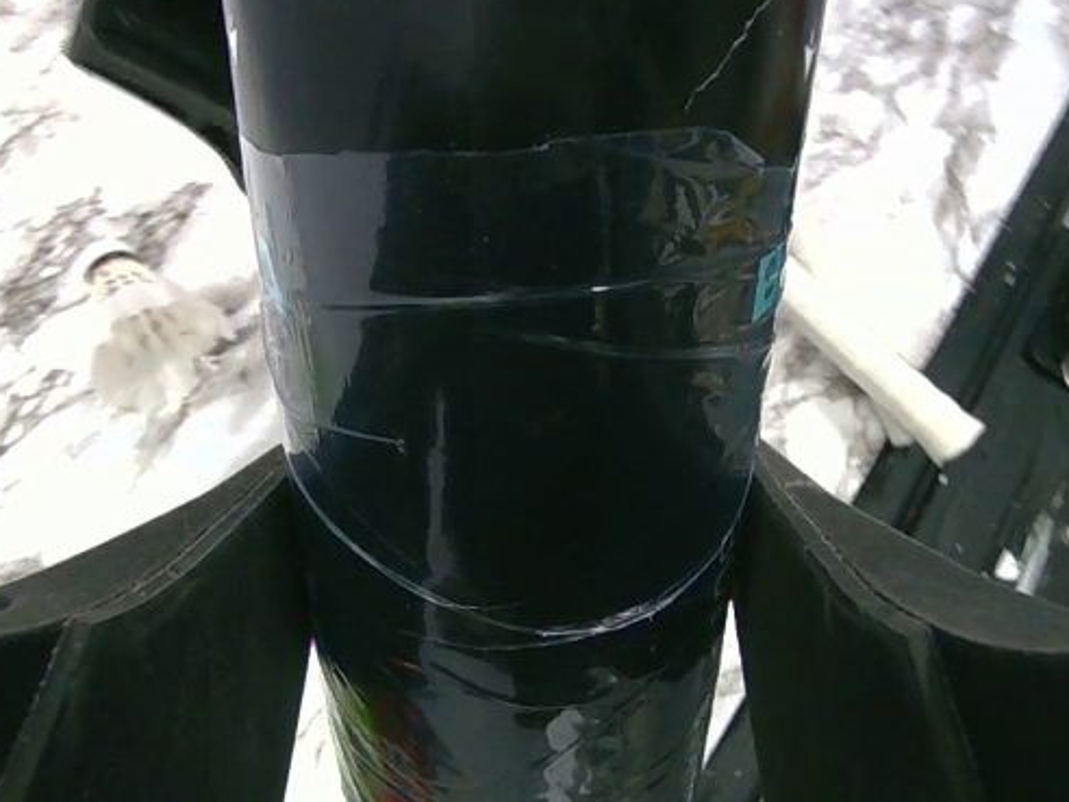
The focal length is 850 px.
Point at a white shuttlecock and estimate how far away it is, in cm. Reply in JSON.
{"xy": [153, 357], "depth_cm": 41.2}
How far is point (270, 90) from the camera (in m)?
0.081
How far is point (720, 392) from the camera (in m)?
0.097
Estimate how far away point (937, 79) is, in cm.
57.7
